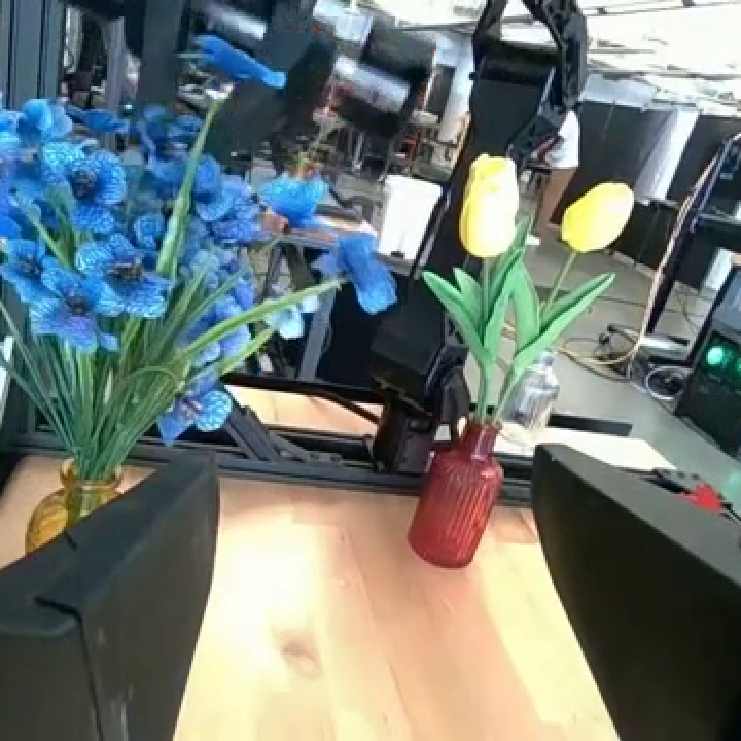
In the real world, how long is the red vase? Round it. About 13 cm, I think.
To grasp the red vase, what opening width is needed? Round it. Roughly 6 cm.
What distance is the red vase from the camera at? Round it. About 54 cm from the camera.
